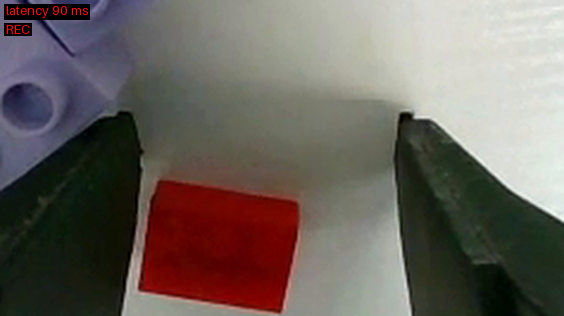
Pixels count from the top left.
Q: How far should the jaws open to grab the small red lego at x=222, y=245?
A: Approximately 2.4 centimeters.
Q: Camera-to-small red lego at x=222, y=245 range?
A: Approximately 14.9 centimeters.
